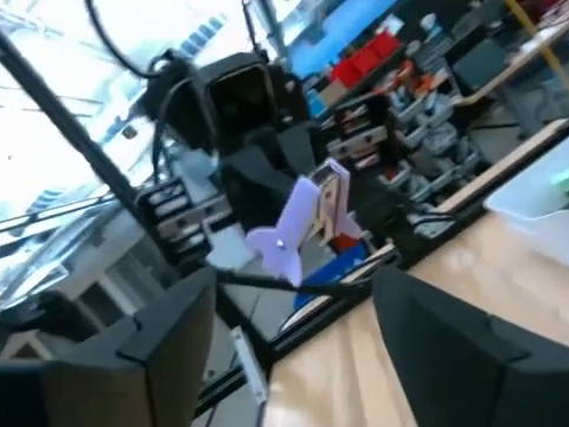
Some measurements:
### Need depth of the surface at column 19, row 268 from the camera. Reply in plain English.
The range from the camera to the surface at column 19, row 268 is 421.2 centimetres.

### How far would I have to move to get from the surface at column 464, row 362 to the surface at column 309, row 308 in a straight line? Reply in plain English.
The vector from the surface at column 464, row 362 to the surface at column 309, row 308 has a length of 79.2 centimetres.

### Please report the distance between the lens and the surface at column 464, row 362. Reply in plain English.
The surface at column 464, row 362 appears at a camera distance of 6.9 centimetres.

